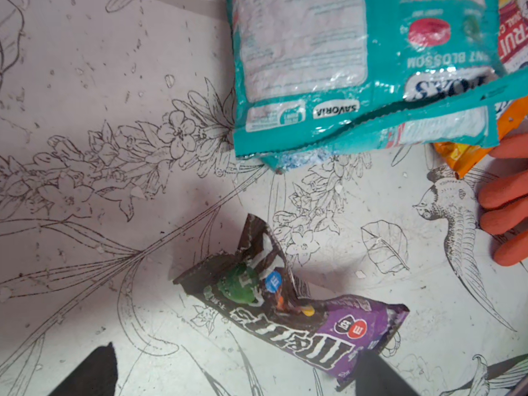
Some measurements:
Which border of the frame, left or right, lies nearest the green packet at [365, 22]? Right
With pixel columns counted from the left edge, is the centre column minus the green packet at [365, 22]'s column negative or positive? Negative
